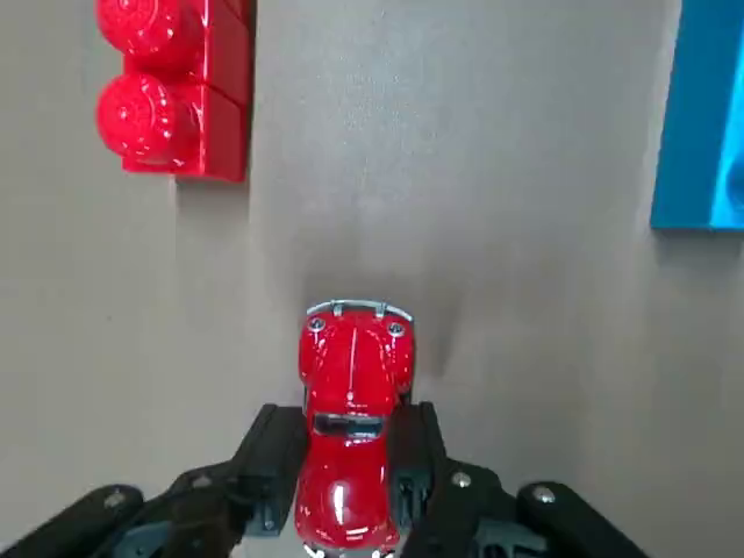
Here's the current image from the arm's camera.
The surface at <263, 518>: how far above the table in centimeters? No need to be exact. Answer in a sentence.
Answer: It's 9 centimetres up.
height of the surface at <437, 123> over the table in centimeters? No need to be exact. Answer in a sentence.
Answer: Its height is 0 centimetres.
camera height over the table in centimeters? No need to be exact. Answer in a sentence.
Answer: The camera is at 19 centimetres.
